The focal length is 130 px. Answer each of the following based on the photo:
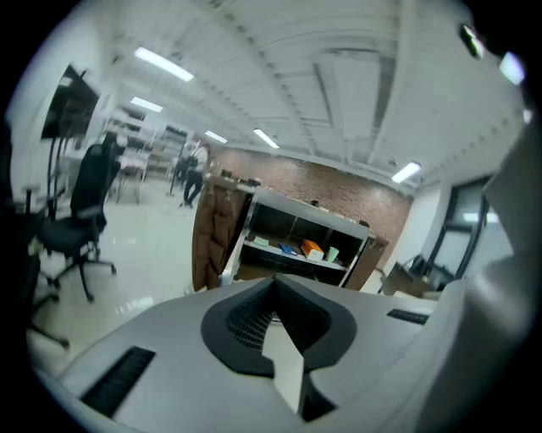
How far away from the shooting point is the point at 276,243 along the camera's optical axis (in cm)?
82.2

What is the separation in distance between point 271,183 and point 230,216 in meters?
4.063

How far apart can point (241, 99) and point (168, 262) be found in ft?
11.530

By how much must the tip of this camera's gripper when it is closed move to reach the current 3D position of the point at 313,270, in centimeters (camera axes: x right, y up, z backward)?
(40.5, -49.7, -108.0)

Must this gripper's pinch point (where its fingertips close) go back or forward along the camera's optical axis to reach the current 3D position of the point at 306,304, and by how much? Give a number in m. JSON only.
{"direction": "back", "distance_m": 0.039}

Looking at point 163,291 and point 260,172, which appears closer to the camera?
point 163,291

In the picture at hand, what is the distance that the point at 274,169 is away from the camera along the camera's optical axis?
456.2 cm

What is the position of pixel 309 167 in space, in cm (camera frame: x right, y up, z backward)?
(124.7, 164.1, -406.9)

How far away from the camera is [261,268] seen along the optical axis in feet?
3.210

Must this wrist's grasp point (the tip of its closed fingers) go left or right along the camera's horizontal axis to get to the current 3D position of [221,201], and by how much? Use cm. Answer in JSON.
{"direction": "left", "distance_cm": 28.5}

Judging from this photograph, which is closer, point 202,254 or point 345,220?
point 345,220

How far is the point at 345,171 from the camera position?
3535 mm

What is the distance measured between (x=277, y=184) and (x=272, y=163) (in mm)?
902

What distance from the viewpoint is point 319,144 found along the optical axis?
131.48 inches

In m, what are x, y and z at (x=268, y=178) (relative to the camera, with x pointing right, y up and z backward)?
(-0.166, 1.394, -4.623)

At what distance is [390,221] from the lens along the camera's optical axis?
2.949m

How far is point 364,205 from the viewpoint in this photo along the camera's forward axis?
10.873 ft

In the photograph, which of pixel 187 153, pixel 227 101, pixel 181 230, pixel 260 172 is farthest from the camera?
pixel 260 172

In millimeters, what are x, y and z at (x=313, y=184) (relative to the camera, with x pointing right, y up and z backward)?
(1338, 1001, -3980)

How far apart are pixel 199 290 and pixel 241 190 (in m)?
0.832

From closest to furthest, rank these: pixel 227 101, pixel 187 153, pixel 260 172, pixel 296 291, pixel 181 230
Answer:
1. pixel 296 291
2. pixel 181 230
3. pixel 227 101
4. pixel 187 153
5. pixel 260 172

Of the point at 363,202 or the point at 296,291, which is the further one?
the point at 363,202

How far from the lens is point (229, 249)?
716mm

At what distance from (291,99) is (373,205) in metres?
3.488

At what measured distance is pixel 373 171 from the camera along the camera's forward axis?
2994 millimetres

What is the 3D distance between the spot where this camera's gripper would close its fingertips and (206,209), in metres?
0.680

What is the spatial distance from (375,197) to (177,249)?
472.5cm
